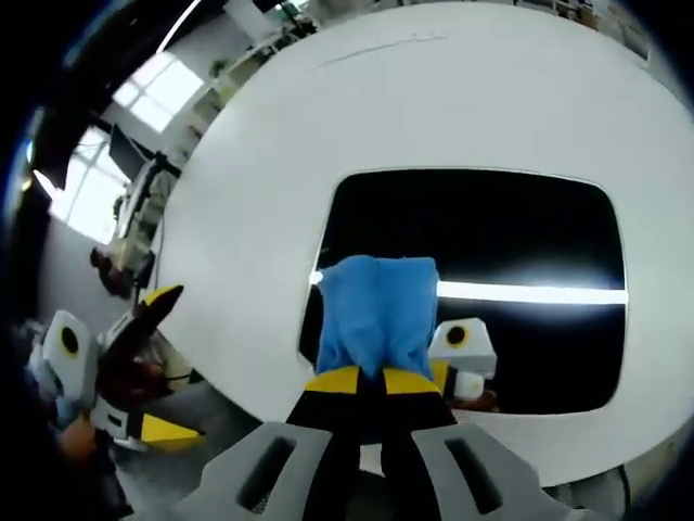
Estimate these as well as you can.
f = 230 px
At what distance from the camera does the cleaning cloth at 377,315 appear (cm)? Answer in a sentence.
The cleaning cloth at 377,315 appears at a camera distance of 11.0cm.
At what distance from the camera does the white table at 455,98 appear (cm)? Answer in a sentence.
The white table at 455,98 appears at a camera distance of 17.9cm.
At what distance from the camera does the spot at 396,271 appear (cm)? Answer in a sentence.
The spot at 396,271 appears at a camera distance of 11.9cm.
